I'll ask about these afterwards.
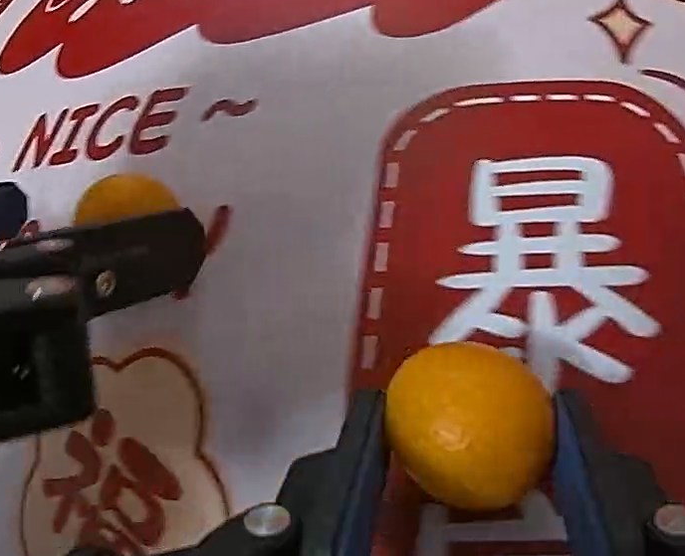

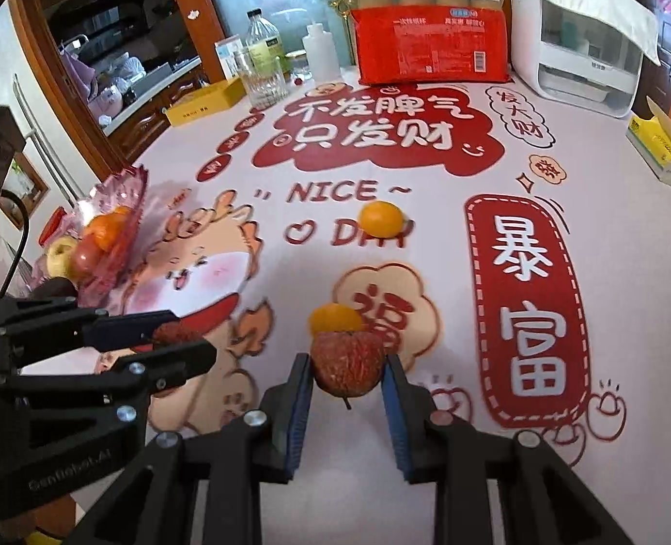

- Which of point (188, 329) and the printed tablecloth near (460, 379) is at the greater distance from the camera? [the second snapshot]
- The printed tablecloth near (460, 379).
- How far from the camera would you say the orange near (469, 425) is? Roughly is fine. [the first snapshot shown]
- Around 10 cm.
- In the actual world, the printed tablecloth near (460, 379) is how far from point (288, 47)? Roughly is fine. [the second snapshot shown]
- Around 71 cm.
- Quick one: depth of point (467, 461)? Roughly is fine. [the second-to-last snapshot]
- Around 10 cm.
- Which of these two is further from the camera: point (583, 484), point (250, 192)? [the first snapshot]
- Point (250, 192).
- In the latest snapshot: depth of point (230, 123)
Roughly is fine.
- Around 48 cm.
